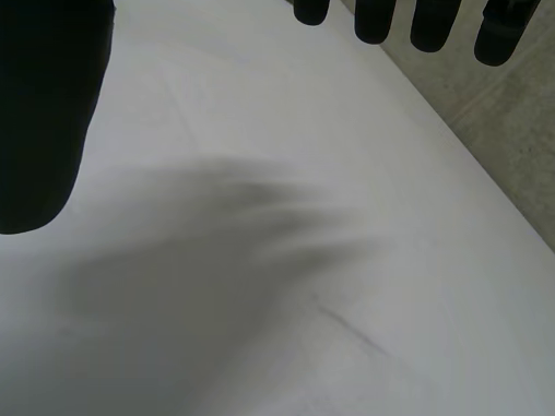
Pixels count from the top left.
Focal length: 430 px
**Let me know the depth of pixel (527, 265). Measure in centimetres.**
45.9 centimetres.

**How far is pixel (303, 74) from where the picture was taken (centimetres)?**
40.3 centimetres.

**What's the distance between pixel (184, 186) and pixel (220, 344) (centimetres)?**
7.9 centimetres.

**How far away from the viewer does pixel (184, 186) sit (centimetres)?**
20.8 centimetres.

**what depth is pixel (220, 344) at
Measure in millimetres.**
165 millimetres.

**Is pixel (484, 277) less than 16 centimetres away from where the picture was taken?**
No.

